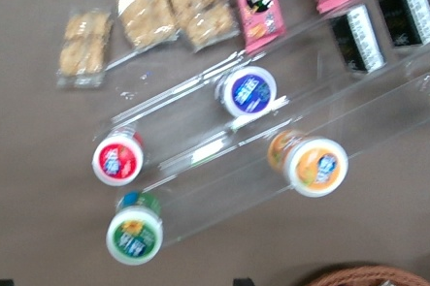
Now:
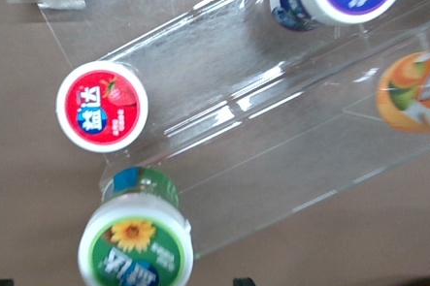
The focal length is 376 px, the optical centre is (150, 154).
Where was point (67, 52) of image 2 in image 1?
[92, 112]
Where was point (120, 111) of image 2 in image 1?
[128, 161]
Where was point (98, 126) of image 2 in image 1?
[115, 170]
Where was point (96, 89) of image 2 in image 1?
[115, 150]
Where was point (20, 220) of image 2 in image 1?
[59, 222]
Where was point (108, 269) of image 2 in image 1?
[121, 243]
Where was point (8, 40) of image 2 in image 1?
[54, 104]
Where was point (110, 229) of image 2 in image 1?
[122, 225]
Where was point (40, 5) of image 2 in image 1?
[76, 84]
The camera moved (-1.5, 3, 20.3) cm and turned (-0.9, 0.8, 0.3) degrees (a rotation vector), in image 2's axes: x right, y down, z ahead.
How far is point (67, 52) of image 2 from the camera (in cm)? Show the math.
Match in image 1: (92, 112)
Lens distortion: small
Without the rotation = (92, 112) rotated by (0.9, -0.8, -0.3) degrees = (86, 106)
Disparity in y = 106 - 52 = 54 px
Pixels from centre = 106 - 154 = -48 px
Depth = (focal length × move down - pixels from centre × move ahead) / disparity = (376 × 3 - (-48) × 20.3) / 54 = (1128 - (-974.4)) / 54 = 2102.4 / 54 = 38.9 cm
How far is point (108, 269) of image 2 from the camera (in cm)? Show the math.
Match in image 1: (121, 243)
Lens distortion: small
Without the rotation = (121, 243) rotated by (0.9, -0.8, -0.3) degrees = (116, 237)
Disparity in y = 237 - 269 = -32 px
Pixels from centre = 237 - 154 = 83 px
Depth = (focal length × move down - pixels from centre × move ahead) / disparity = (376 × 3 - 83 × 20.3) / (-32) = (1128 - 1684.9) / (-32) = -556.9 / (-32) = 17.4 cm
